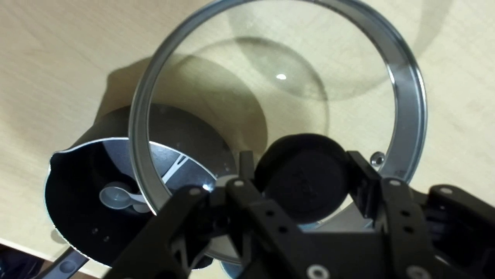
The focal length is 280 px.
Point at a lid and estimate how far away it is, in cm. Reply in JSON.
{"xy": [267, 65], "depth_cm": 32.3}
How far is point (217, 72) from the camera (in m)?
0.33
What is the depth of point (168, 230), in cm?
9.3
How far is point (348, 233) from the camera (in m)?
0.10
